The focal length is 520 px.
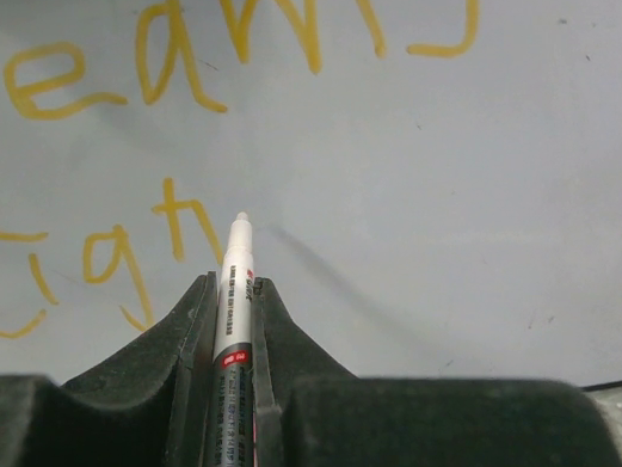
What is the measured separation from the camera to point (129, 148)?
0.184 m

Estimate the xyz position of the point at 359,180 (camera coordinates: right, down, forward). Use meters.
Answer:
(0.019, -0.021, 0.209)

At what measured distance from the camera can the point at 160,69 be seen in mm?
169

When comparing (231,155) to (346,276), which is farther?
(346,276)

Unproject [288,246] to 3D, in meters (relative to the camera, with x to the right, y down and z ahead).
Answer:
(-0.010, 0.006, 0.224)

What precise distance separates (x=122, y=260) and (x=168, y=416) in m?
0.161

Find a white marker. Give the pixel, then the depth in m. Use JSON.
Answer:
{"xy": [236, 252], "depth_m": 0.166}

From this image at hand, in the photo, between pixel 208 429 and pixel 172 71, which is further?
pixel 172 71

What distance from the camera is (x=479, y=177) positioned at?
21.7 cm

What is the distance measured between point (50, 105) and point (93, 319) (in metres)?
0.107

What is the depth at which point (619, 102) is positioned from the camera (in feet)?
0.672

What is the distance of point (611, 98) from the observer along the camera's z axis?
0.203m

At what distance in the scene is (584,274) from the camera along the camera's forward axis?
263 millimetres

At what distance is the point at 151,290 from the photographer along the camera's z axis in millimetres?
228

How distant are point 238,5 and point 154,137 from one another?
2.18 inches

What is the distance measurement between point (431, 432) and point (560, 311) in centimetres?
27.3

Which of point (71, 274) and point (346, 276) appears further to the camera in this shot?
point (346, 276)

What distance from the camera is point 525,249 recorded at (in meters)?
0.246
